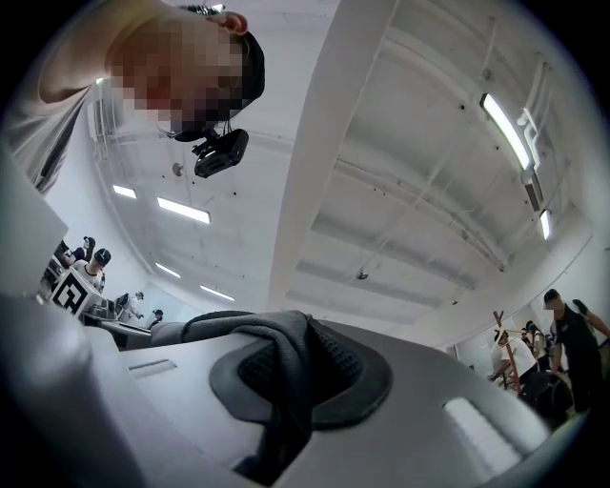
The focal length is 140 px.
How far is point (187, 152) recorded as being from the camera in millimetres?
1926

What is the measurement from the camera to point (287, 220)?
3.122 feet

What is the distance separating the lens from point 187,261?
5107 millimetres

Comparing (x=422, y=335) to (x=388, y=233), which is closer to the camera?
(x=388, y=233)

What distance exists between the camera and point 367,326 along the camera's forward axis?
18.894 ft

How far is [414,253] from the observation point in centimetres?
274.8

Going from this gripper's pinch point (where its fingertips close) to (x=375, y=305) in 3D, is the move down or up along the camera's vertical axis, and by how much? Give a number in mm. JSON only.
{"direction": "down", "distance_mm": 1959}

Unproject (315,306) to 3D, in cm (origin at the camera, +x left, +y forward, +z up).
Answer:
(-42.8, 514.5, -218.4)

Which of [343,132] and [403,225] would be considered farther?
[403,225]

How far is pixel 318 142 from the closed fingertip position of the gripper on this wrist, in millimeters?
744

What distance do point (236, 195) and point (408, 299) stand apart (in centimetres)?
561.0

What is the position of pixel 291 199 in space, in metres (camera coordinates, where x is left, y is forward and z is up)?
(0.079, 0.839, 0.287)

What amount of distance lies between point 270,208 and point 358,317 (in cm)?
525.7

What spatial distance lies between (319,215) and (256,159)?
144.0cm

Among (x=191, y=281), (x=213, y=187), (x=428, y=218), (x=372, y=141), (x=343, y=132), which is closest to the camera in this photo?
(x=343, y=132)

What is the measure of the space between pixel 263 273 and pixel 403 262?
12.572 feet

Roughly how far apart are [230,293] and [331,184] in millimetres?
5945

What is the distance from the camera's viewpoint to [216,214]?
310.4cm

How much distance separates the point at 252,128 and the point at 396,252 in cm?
345.3

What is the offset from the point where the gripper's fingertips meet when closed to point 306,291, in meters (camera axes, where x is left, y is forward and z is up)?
(-0.071, 4.455, -1.355)

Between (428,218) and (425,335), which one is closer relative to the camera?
(428,218)

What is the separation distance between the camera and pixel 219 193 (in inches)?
105.44

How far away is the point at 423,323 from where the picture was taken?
461.9 cm

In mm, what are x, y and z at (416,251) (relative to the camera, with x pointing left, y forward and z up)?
(-2447, 2687, -76)

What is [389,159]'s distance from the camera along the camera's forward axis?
5.283ft

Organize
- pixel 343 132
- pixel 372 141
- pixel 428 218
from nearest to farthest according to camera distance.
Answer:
pixel 343 132 < pixel 372 141 < pixel 428 218

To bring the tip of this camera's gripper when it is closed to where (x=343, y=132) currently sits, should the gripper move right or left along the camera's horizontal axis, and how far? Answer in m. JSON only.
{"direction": "right", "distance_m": 0.186}
